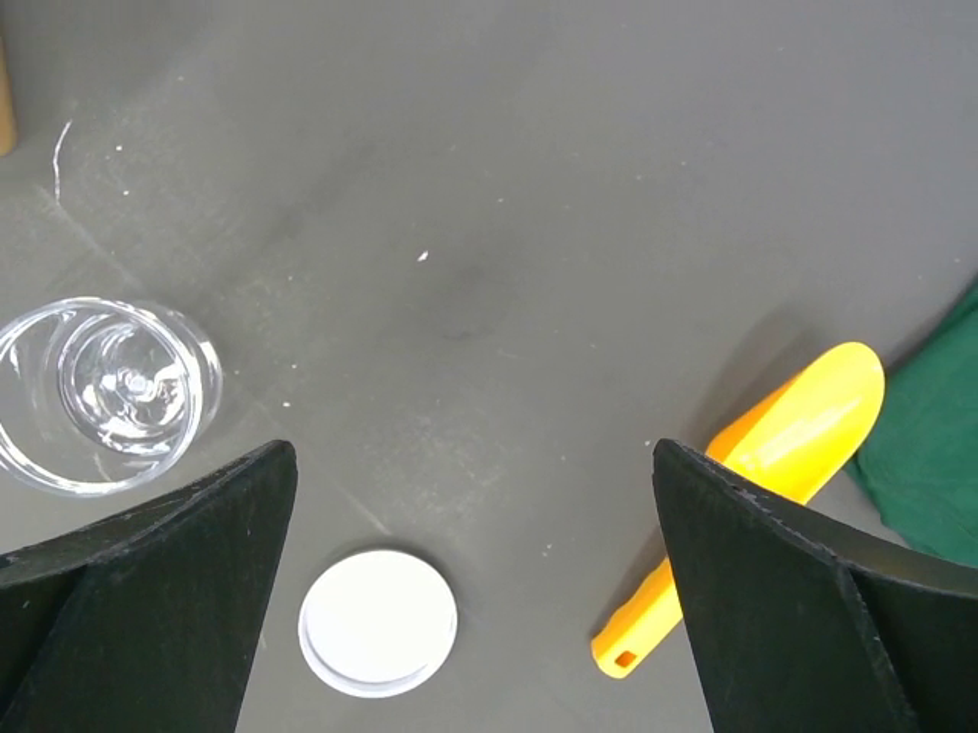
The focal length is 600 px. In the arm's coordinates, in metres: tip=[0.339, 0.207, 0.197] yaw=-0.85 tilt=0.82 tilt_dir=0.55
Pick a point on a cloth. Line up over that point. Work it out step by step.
Cloth: at (914, 464)
Where the gripper would land: (415, 385)
Gap right in the image: about 0.301 m
Gap up in the image: about -0.048 m
Image right, in the arm's axes = (cos(yaw), sin(yaw)) = (cos(-0.85), sin(-0.85)) = (0.660, -0.751)
Image up, in the arm's axes = (-sin(yaw), cos(yaw)) = (0.751, 0.660)
Move = gap right * image right + gap up * image up = 0.301 * (0.660, -0.751) + (-0.048) * (0.751, 0.660) = (0.163, -0.258) m
New position = tip + move = (0.339, 0.207) + (0.163, -0.258) = (0.502, -0.051) m
Length of the move = sqrt(0.163^2 + (-0.258)^2) = 0.305 m
Already lined up (within 0.02 m)? 0.305 >= 0.02, so no
